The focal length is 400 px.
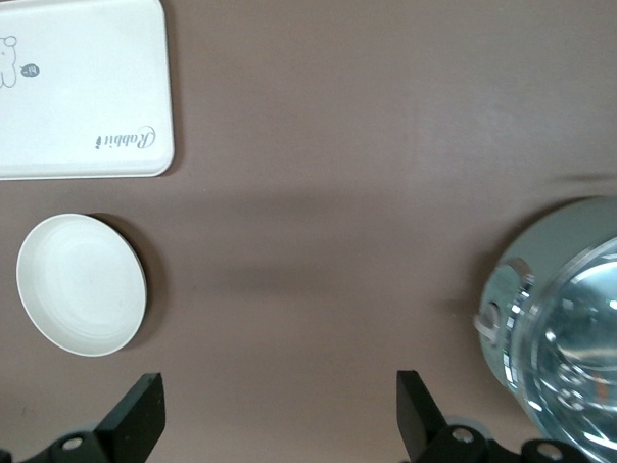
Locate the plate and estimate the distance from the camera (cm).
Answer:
(81, 284), 54.8 cm

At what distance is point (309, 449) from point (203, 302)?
240 mm

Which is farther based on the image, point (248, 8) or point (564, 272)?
point (248, 8)

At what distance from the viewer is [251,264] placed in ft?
1.62

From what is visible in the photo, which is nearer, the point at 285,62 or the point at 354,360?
the point at 285,62

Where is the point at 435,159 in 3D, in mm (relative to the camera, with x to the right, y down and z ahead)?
(139, -78, 432)

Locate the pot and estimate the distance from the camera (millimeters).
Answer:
(570, 325), 391 millimeters

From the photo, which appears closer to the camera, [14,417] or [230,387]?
[230,387]

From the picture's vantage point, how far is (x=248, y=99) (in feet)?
1.52

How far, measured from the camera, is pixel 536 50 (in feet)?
1.30

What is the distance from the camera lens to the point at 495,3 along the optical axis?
0.40 meters

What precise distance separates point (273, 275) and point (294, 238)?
5.5 cm

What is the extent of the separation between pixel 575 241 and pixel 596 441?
0.600 ft

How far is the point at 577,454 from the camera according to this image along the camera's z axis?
0.09 meters

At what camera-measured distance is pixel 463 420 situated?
0.47 metres

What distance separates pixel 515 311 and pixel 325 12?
35.8 cm

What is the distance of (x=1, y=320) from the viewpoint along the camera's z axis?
591mm

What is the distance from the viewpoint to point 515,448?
465 millimetres

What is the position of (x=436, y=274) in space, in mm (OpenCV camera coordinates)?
(146, 49, 452)
